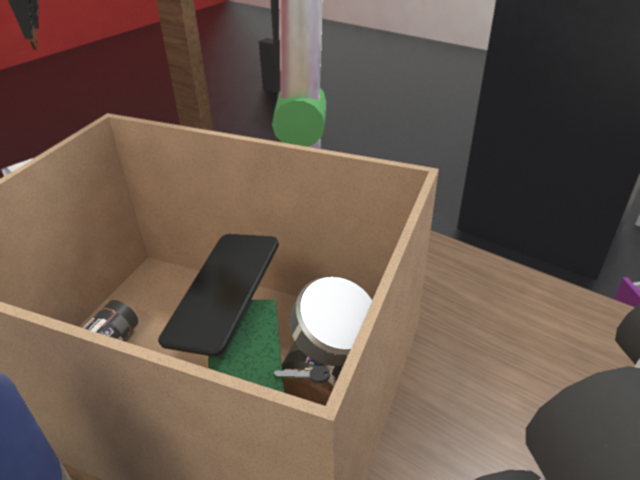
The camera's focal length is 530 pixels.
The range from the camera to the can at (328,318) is 19.9 inches.
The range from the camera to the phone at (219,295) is 20.1 inches.
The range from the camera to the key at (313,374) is 18.7 inches.
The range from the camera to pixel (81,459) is 19.5 inches.
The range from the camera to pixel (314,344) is 19.3 inches.
